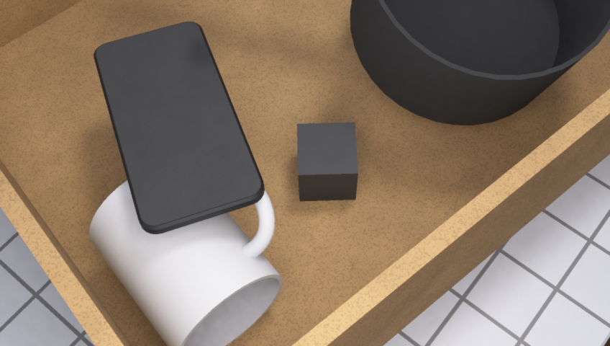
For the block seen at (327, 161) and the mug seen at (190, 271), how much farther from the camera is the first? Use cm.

Roughly 7.8 cm

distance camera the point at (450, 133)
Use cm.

Roughly 57.1 cm

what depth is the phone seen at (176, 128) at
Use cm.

Roughly 46.4 cm

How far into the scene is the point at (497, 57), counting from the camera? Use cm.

Roughly 55.9 cm

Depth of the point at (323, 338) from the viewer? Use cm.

Roughly 38.0 cm

